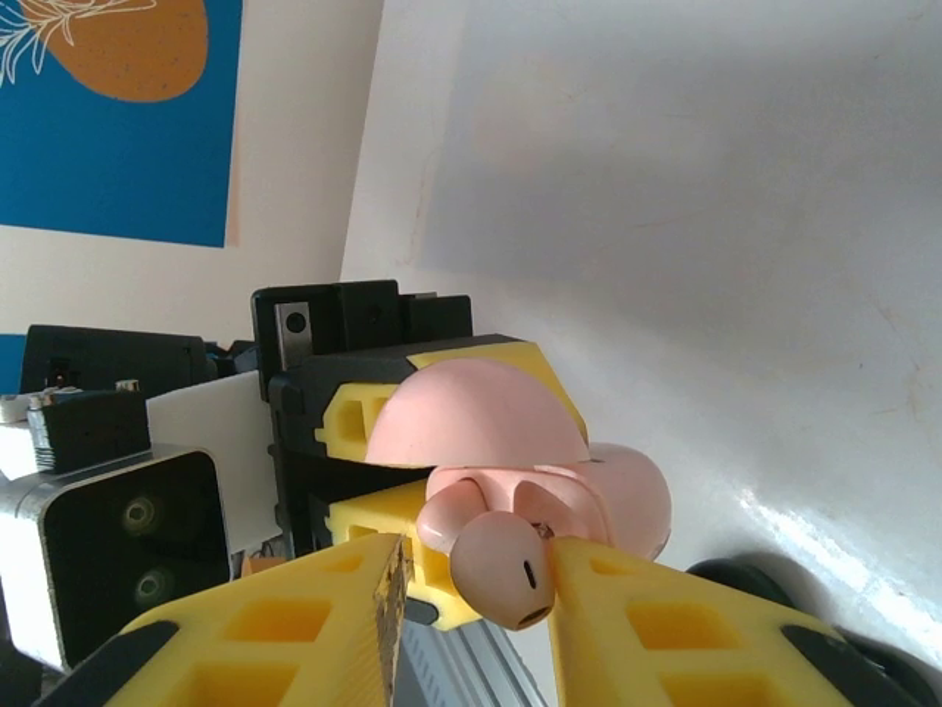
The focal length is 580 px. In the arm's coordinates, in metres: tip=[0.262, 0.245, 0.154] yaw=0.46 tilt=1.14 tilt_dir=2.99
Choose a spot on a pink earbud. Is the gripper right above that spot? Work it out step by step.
Pink earbud: pixel (502, 575)
Where the gripper would land: (914, 494)
Gap right in the picture ≈ 0.012 m, ignoring height (the point only appears left of the landing spot because of the viewpoint)
Gap up in the picture ≈ 0.002 m
Picture right, in the arm's axes = (cos(yaw), sin(yaw)) = (cos(0.46), sin(0.46)) = (0.896, 0.444)
Picture up, in the arm's axes = (-sin(yaw), cos(yaw)) = (-0.444, 0.896)
Move = gap right × picture right + gap up × picture up = 0.012 × (0.896, 0.444) + 0.002 × (-0.444, 0.896) = (0.010, 0.007) m
New position = tip + move = (0.262, 0.245) + (0.010, 0.007) = (0.272, 0.252) m
Length of the move = √(0.010² + 0.007²) = 0.012 m
Lined up (within 0.02 m)? 0.012 < 0.02, so yes
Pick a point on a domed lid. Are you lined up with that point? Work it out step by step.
Domed lid: pixel (462, 411)
Where the gripper would land: (914, 494)
Gap right in the picture ≈ 0.003 m
Gap up in the picture ≈ 0.024 m
Picture right, in the arm's axes = (cos(yaw), sin(yaw)) = (cos(0.46), sin(0.46)) = (0.896, 0.444)
Picture up, in the arm's axes = (-sin(yaw), cos(yaw)) = (-0.444, 0.896)
Move = gap right × picture right + gap up × picture up = 0.003 × (0.896, 0.444) + 0.024 × (-0.444, 0.896) = (-0.008, 0.023) m
New position = tip + move = (0.262, 0.245) + (-0.008, 0.023) = (0.254, 0.268) m
Length of the move = √((-0.008)² + 0.023²) = 0.024 m
Lined up (within 0.02 m)? 0.024 ≥ 0.02, so no
